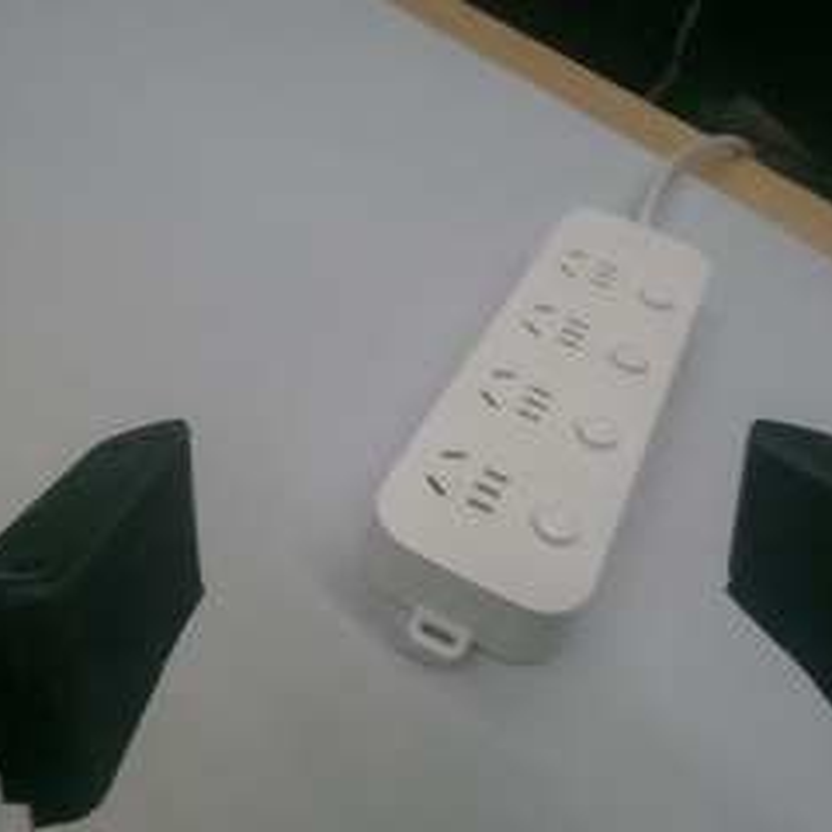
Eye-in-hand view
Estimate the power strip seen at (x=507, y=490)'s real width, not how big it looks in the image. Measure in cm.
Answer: 6.6
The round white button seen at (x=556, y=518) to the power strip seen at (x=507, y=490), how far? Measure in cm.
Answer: 1.6
